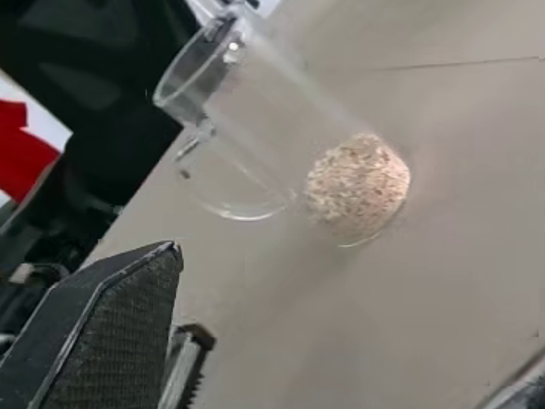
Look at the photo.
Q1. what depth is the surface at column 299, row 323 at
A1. 31.3 centimeters

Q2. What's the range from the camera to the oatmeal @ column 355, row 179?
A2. 29.5 centimeters

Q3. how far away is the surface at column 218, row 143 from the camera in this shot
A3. 29.6 centimeters

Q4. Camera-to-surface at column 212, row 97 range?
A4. 27.1 centimeters

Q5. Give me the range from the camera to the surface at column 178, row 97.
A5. 27.2 centimeters

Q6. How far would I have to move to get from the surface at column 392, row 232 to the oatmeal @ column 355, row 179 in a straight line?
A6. 3.2 centimeters

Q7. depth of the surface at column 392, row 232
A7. 29.8 centimeters

